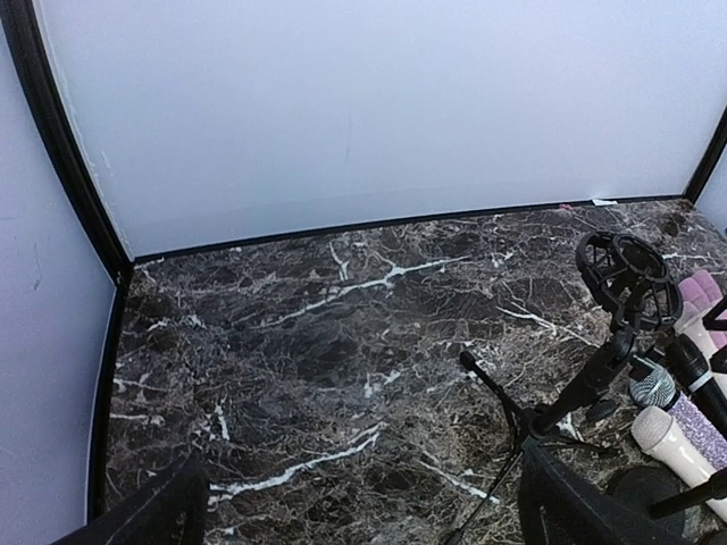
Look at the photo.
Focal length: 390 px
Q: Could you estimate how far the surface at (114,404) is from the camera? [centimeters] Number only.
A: 34.9
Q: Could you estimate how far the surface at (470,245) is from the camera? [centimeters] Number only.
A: 52.2
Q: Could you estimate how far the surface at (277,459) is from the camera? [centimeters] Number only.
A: 32.5
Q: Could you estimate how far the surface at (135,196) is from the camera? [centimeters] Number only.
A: 45.7
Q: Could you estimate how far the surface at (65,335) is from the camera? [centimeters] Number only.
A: 35.9
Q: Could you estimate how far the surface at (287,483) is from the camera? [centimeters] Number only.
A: 30.9
